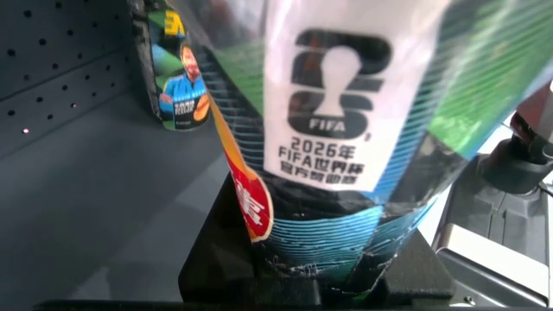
Comparing pixel (111, 23) with pixel (493, 224), the object at greater depth is pixel (493, 224).
The estimated depth of pixel (95, 165) from the camera is 277mm.
The estimated depth of pixel (125, 72) from the camera is 325mm.
A straight line from pixel (125, 72) to pixel (58, 255) would be 203mm long.
The image puts pixel (56, 25) at a depth of 241mm.
